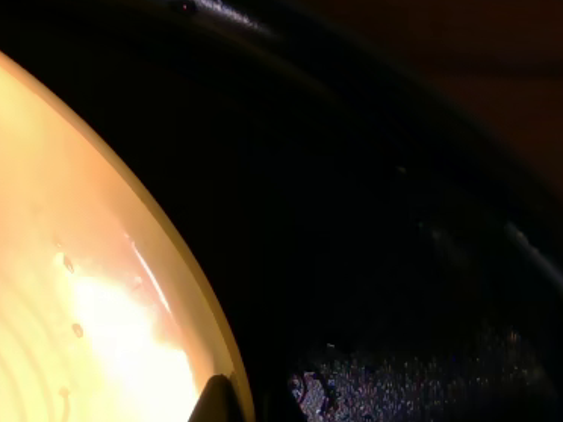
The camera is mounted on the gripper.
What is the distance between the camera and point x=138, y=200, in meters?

0.088 m.

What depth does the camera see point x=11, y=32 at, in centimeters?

8.3 cm.

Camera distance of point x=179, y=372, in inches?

3.8 in.

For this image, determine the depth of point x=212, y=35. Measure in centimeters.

7.9 cm.

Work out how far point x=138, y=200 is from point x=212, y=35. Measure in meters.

0.031 m.

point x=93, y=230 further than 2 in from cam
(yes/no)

Yes.

